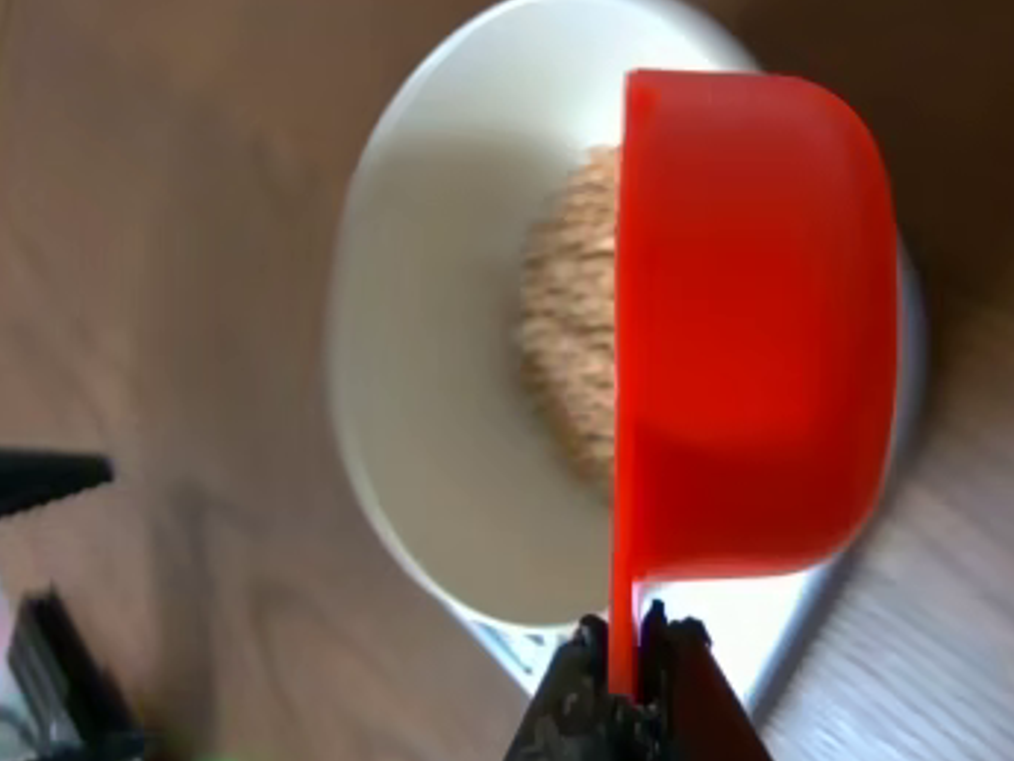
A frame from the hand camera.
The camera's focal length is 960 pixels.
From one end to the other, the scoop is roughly 5.4 centimetres.
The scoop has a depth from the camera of 9.4 centimetres.
